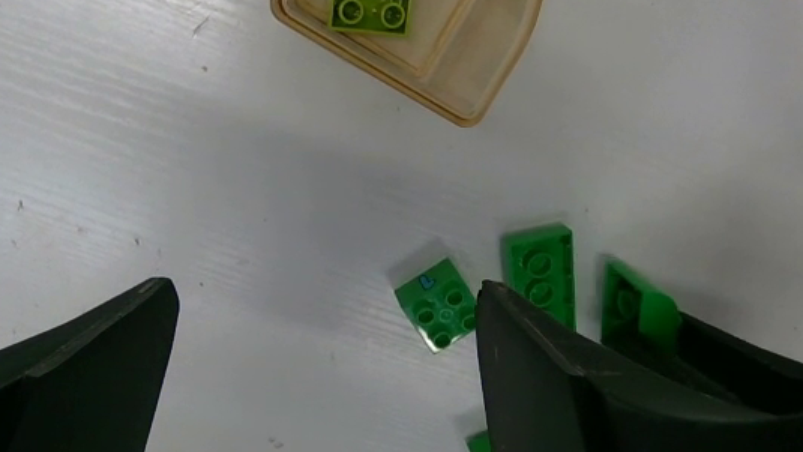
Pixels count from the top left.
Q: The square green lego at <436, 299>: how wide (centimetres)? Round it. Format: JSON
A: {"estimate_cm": 3}
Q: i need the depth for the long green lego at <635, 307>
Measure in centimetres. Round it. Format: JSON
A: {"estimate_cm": 27}
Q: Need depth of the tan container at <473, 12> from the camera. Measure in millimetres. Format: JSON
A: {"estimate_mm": 250}
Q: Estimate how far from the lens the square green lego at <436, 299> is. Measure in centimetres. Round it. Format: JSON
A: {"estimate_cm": 28}
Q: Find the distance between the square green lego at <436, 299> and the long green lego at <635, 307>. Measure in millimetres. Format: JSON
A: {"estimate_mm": 94}
